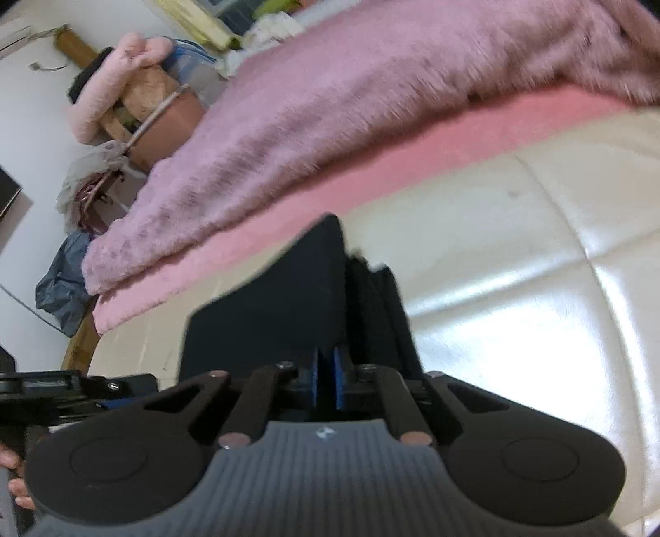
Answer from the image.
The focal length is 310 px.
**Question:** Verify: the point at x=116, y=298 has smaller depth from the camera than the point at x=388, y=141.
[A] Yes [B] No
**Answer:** [B]

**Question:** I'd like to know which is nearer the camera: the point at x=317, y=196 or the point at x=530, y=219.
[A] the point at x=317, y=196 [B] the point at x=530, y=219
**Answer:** [B]

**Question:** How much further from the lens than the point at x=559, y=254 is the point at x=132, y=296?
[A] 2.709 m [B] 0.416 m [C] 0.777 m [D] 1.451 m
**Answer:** [B]

